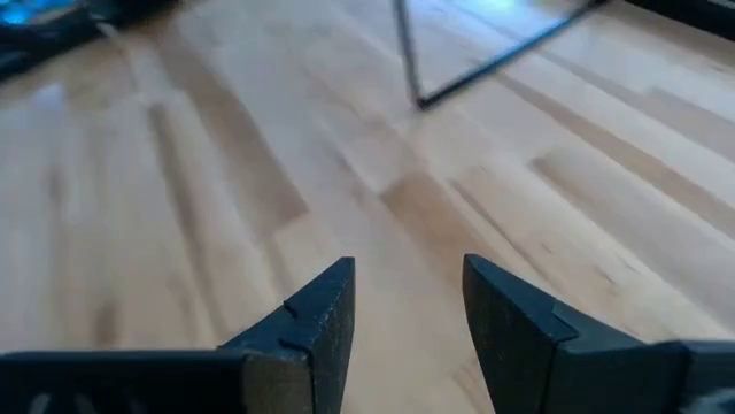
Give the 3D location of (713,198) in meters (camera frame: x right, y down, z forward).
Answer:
(0.192, -0.006, 0.209)

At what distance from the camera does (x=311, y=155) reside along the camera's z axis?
0.959 feet

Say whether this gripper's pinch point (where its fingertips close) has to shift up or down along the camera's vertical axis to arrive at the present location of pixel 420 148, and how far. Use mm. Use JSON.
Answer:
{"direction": "up", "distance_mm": 62}

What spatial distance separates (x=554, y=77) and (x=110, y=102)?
1.439 feet

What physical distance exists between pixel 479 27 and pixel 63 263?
1.306 feet

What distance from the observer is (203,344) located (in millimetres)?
222

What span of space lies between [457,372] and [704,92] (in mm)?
250

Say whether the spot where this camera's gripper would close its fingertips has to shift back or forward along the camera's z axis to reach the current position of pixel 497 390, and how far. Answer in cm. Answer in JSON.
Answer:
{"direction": "back", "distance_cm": 2.8}

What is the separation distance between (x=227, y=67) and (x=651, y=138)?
0.38 metres

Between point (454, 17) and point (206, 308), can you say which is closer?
point (206, 308)

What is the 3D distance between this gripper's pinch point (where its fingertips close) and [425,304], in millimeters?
108

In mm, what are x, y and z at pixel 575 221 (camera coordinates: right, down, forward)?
(118, 8, 219)

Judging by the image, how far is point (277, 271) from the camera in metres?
0.24

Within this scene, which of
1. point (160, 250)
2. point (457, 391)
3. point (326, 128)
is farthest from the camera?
point (326, 128)

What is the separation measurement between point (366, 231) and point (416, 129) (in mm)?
94

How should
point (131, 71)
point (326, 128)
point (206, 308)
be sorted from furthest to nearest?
1. point (131, 71)
2. point (326, 128)
3. point (206, 308)

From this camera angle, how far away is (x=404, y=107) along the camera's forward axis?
0.30 m

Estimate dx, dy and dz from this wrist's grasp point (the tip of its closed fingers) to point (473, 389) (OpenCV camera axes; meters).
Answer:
(0.038, 0.070, 0.072)

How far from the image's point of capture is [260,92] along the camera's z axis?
0.35 meters

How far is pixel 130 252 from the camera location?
0.899ft

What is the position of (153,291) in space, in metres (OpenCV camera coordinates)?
(-0.150, 0.056, 0.250)

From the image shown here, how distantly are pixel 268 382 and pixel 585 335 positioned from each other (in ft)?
0.17

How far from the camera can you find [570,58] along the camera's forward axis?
29.4cm

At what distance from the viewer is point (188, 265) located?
257 mm

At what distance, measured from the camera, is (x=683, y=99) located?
0.25 meters

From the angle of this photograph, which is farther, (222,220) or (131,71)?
(131,71)
